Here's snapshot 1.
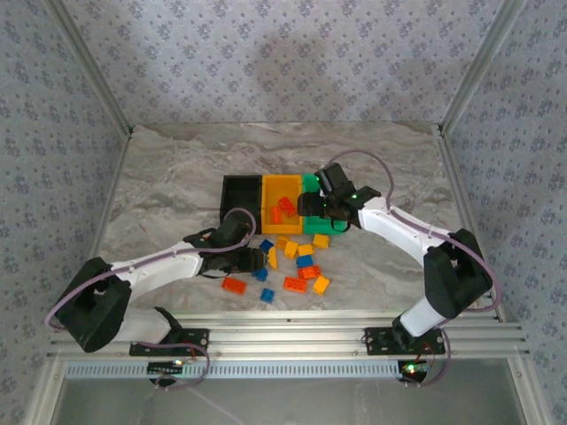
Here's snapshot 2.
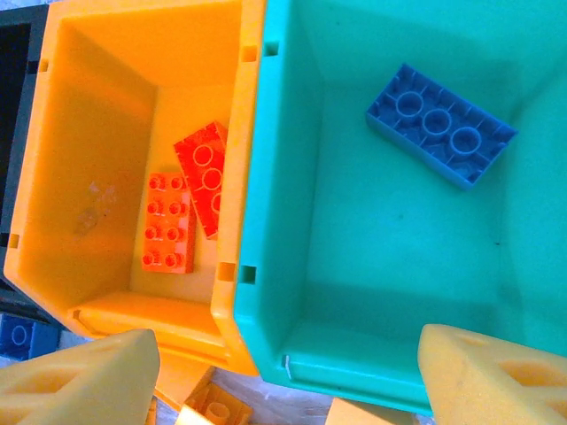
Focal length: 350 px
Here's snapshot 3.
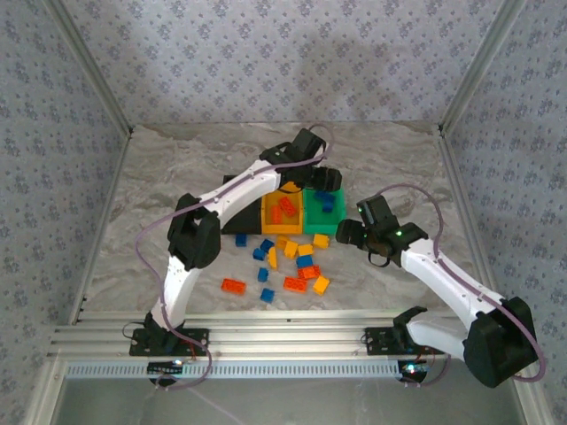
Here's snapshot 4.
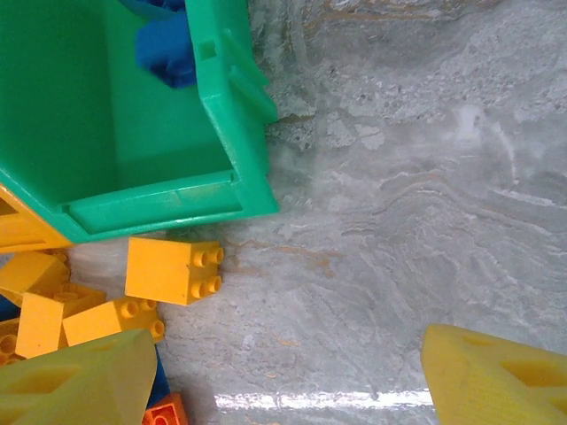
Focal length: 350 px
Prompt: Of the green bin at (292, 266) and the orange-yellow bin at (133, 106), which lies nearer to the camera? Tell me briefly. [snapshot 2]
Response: The green bin is the nearer one.

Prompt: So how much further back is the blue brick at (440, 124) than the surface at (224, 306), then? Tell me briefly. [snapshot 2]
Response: 3.8 centimeters behind.

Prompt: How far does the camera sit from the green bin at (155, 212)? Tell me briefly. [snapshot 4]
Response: Depth: 17.1 centimeters.

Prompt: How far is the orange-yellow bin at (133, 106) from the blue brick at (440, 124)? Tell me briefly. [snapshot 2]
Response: Around 18.5 centimeters, point to point.

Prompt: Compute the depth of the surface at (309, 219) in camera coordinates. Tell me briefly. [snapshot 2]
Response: Depth: 19.6 centimeters.

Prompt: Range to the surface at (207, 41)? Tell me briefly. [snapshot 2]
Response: Roughly 17.7 centimeters from the viewpoint.

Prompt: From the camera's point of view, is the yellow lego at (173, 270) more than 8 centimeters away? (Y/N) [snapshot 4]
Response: Y

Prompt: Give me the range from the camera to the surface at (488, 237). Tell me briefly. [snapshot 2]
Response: 17.6 centimeters, roughly.

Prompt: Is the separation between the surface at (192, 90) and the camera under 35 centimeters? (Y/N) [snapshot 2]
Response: Y

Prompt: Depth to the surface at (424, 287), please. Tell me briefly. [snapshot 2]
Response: Close to 18.2 centimeters.

